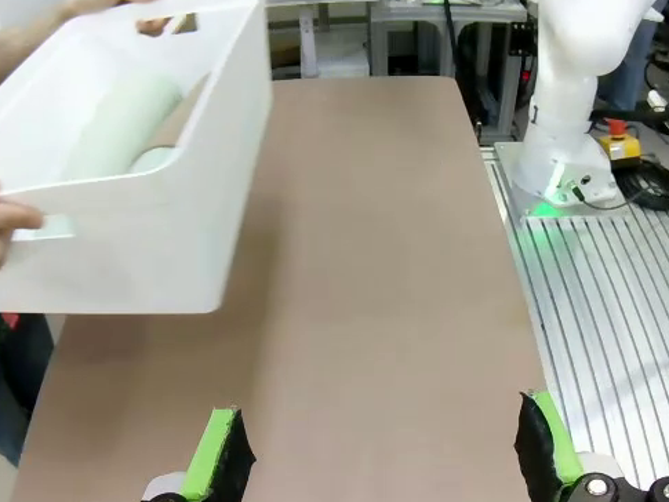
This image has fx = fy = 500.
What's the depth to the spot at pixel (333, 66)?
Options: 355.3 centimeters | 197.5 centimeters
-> 197.5 centimeters
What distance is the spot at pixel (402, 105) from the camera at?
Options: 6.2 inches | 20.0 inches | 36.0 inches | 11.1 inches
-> 36.0 inches
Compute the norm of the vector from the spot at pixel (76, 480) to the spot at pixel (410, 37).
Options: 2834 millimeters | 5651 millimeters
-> 2834 millimeters
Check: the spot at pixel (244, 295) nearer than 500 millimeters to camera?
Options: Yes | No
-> No
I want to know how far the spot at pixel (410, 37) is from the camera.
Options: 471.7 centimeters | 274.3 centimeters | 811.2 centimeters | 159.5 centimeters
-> 274.3 centimeters
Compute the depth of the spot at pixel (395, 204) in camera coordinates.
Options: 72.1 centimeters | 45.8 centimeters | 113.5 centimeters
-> 72.1 centimeters
